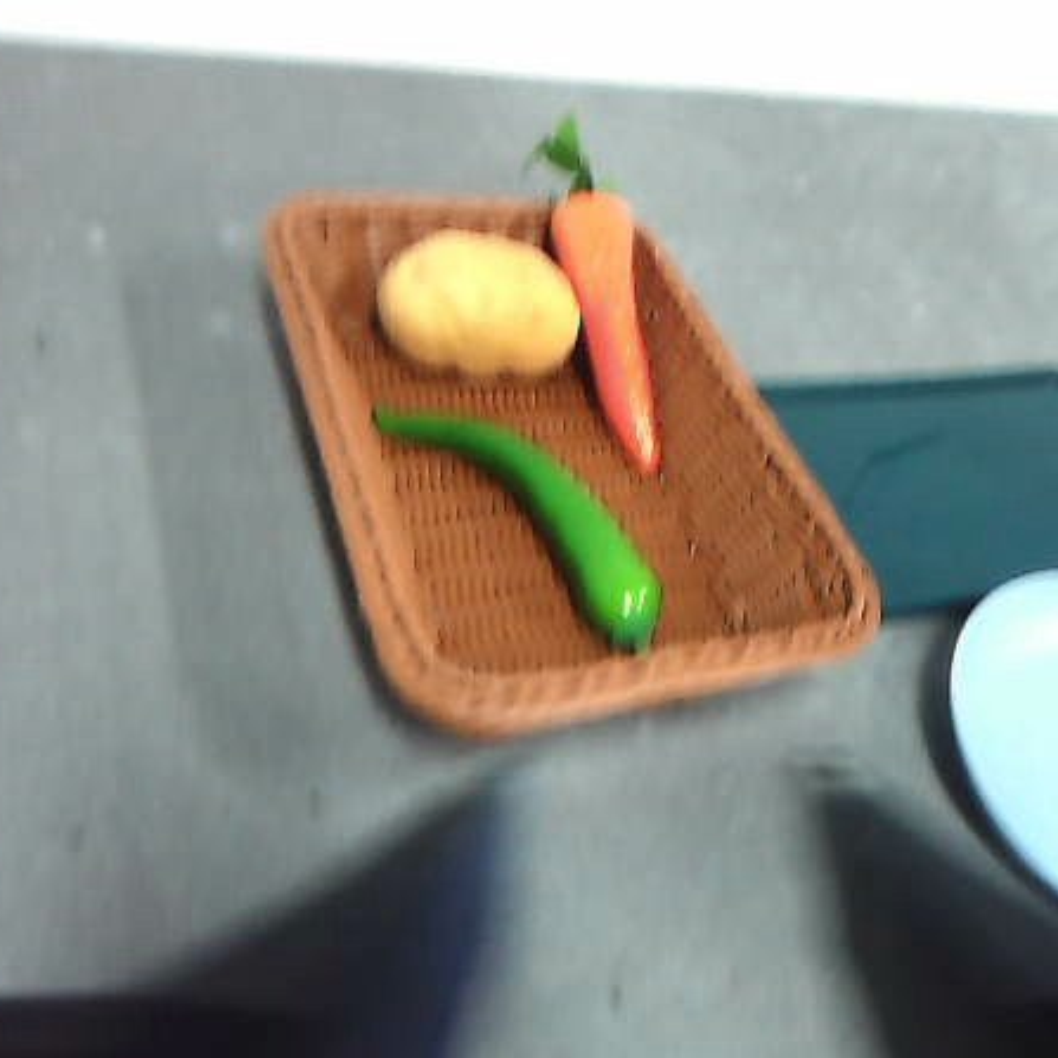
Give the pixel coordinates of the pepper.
540,510

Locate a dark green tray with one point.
1002,474

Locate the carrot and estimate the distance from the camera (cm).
607,320, 51 centimetres

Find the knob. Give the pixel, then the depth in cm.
I can't tell, because I don't see any knob.

